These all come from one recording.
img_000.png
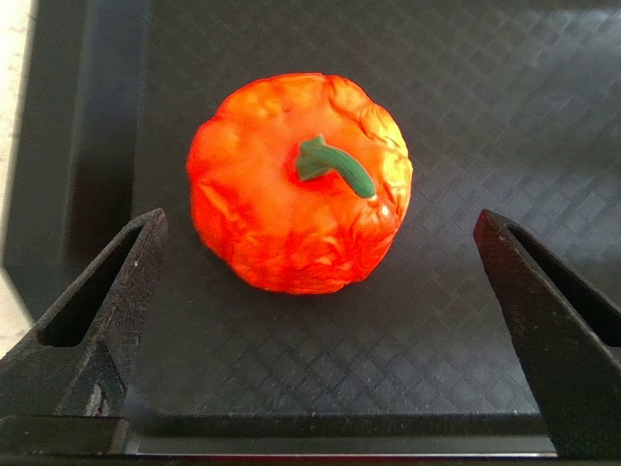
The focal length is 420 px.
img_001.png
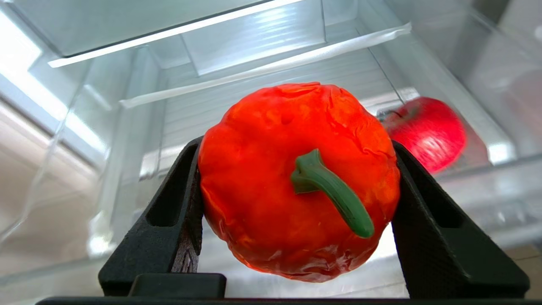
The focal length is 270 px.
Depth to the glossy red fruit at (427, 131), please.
11.1 inches
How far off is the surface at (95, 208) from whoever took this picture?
13.2 inches
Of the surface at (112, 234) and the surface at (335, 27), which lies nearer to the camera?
The surface at (112, 234)
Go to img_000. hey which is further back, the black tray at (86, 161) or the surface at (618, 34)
The surface at (618, 34)
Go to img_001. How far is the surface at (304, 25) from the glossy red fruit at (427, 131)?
12.7 inches
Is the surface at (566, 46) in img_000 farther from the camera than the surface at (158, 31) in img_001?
No
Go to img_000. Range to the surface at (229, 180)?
5.2 inches
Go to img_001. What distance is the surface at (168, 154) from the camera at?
17.3 inches
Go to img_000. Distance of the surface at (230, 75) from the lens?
7.7 inches
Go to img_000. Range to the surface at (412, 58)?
7.8 inches
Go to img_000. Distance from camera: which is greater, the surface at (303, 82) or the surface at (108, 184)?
The surface at (108, 184)
